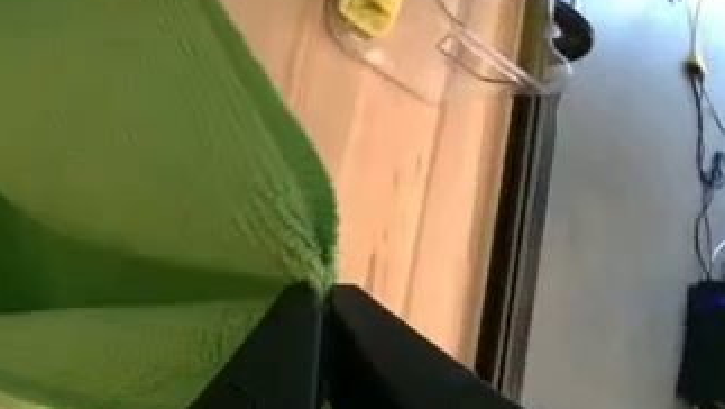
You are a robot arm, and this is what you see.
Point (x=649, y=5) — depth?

3.35m

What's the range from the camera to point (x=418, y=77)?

0.62m

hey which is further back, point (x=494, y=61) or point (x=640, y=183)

point (x=640, y=183)

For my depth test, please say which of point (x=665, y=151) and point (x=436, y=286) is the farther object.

point (x=665, y=151)

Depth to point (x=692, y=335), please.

3.29m

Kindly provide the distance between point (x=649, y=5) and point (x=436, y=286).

3.12m

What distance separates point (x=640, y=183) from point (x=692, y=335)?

0.71m

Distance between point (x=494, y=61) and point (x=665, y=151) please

2.85m

